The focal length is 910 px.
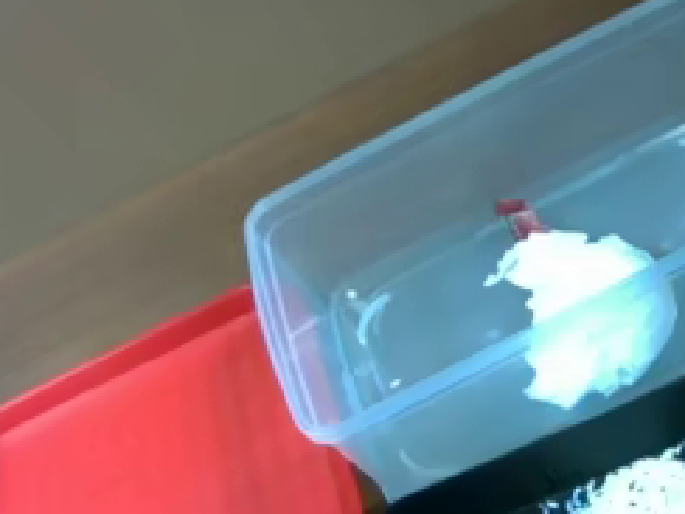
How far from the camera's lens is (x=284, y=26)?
739mm

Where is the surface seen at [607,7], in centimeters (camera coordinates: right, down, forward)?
(20.8, -19.7, 69.9)

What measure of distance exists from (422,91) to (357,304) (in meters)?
0.216

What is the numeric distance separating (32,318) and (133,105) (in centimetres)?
18.1

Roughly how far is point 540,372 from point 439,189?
0.541 feet

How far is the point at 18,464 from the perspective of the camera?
2.137 feet

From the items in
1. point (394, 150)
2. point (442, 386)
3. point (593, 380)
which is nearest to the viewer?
point (442, 386)

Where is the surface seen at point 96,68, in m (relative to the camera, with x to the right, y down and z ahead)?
(-0.176, -0.139, 0.735)

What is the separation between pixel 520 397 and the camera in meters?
0.451

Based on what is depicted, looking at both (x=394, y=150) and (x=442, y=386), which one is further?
(x=394, y=150)

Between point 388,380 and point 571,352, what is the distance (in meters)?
0.149

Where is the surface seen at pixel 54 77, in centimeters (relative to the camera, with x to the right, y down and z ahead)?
(-20.5, -13.1, 73.4)

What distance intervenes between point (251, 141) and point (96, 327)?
192 mm

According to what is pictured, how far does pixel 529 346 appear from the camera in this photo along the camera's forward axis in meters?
0.412

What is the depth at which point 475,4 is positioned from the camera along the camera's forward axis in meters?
0.757

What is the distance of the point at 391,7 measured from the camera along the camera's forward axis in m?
0.744

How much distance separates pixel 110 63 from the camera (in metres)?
0.733

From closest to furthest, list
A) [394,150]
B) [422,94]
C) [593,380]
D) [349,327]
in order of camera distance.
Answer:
1. [593,380]
2. [394,150]
3. [349,327]
4. [422,94]

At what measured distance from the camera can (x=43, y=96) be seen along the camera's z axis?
742 millimetres

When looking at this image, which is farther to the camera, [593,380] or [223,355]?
[223,355]

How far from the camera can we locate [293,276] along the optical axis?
54.9 cm

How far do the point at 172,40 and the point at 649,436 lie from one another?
0.473 meters

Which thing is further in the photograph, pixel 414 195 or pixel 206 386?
pixel 206 386
